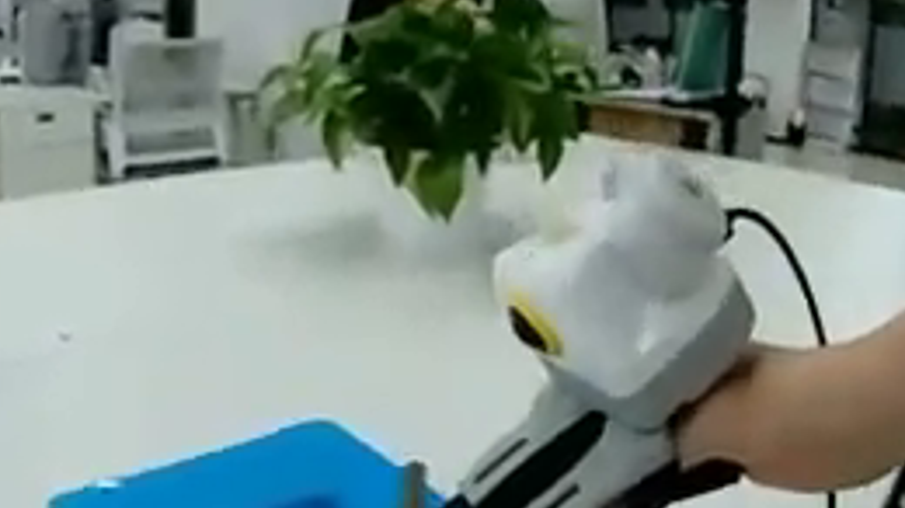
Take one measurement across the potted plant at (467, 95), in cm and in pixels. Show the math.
True size ≈ 31.9 cm
Edges: (325, 145), (581, 56)
Size in the image = sqrt((581 - 325)^2 + (145 - 56)^2) = 271 px
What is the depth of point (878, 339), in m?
0.200
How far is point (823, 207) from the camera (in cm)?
115.7
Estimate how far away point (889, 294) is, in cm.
71.7
